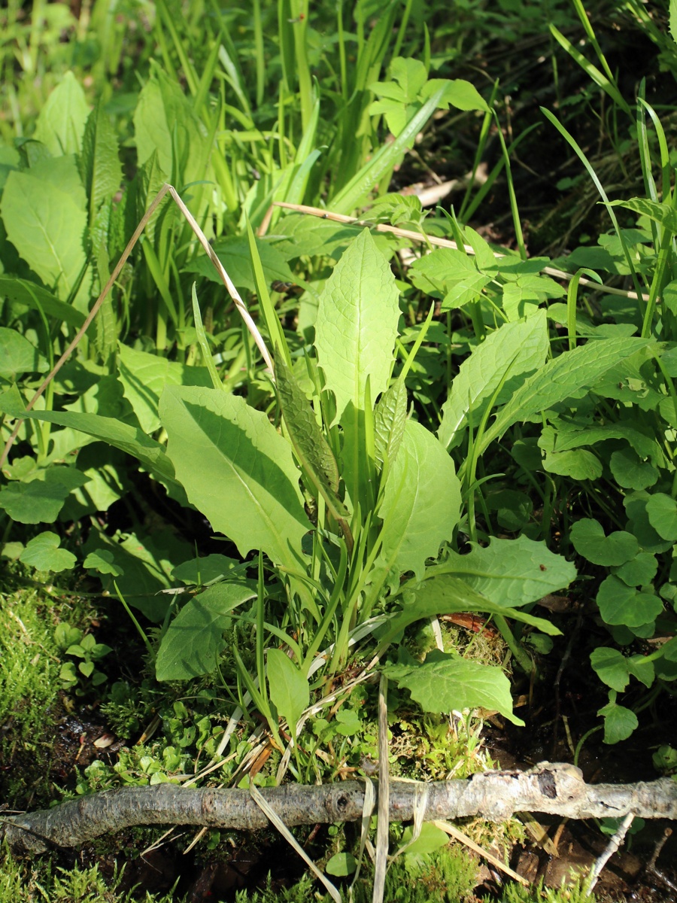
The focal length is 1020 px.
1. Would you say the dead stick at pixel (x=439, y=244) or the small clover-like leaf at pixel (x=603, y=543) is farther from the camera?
The dead stick, by depth.
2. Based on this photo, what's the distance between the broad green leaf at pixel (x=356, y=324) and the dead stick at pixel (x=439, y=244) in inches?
5.1 inches or so.
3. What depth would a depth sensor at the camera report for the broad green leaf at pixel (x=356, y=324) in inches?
The depth is 23.7 inches.
